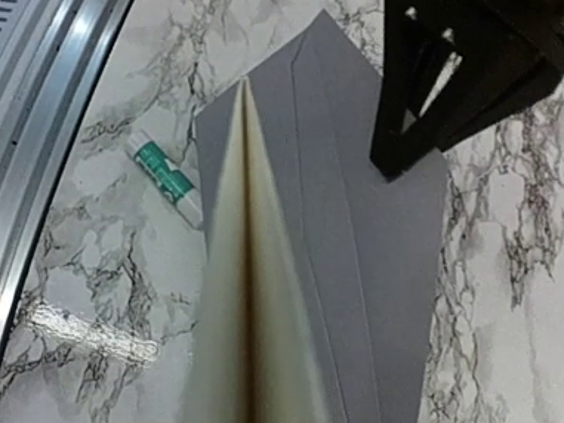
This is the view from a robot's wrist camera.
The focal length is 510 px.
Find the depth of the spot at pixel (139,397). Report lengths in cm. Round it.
32
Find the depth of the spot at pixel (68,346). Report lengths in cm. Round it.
32
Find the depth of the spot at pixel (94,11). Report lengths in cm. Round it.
40
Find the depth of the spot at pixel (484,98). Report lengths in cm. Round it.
17
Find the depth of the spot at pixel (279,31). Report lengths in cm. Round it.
43
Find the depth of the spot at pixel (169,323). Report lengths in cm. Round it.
34
